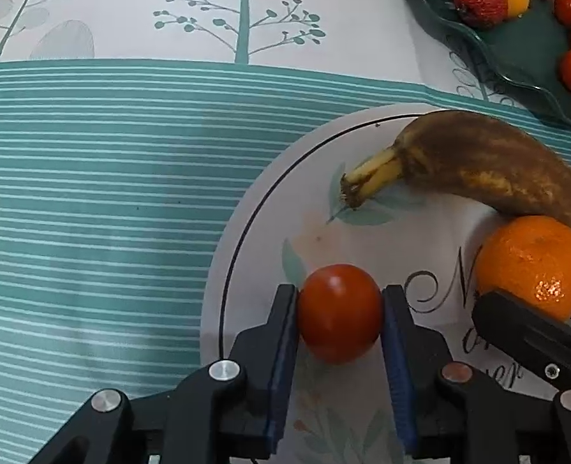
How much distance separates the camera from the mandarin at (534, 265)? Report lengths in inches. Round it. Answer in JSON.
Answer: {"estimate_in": 5}
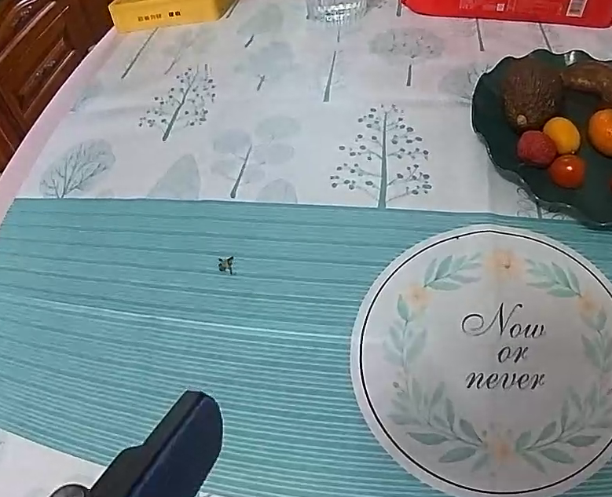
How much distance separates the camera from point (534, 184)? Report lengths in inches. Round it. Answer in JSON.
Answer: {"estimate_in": 14}
